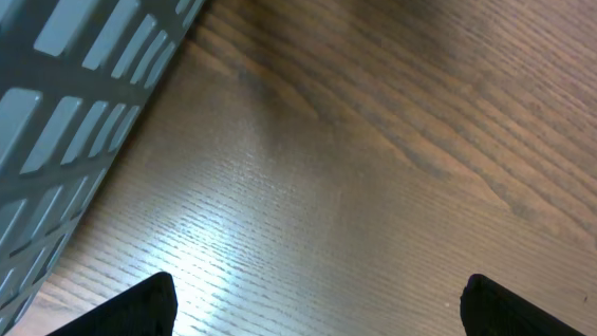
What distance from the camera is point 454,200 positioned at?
24.4 cm

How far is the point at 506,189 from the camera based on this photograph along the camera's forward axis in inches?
9.68

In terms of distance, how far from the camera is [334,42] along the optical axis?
23.0cm

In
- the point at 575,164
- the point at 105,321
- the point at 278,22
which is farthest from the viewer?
the point at 575,164

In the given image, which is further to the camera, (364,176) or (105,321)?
(364,176)

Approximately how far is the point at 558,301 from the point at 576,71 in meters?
0.178

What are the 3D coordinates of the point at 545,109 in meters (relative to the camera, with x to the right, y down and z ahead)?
(0.184, -0.044, 0.244)

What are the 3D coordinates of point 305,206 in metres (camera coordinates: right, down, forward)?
(0.005, 0.027, 0.237)

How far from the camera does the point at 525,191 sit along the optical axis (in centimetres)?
24.7

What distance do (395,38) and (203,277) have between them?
21.0 centimetres

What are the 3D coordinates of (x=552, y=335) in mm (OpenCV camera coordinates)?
(46, 31, 59)

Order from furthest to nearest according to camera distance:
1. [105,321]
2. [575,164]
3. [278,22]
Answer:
[575,164] → [278,22] → [105,321]

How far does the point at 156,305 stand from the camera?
86mm

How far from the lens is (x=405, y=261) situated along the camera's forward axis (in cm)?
24.5

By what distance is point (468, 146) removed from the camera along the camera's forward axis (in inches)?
9.50

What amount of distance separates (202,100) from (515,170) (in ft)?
0.750

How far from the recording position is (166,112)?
0.743 ft

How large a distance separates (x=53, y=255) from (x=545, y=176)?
0.330 m

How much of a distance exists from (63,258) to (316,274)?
0.166 meters

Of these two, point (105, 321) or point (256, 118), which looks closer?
point (105, 321)

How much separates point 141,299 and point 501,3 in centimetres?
28.0

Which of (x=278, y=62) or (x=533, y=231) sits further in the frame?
(x=533, y=231)

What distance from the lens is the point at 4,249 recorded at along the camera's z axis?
12.5cm
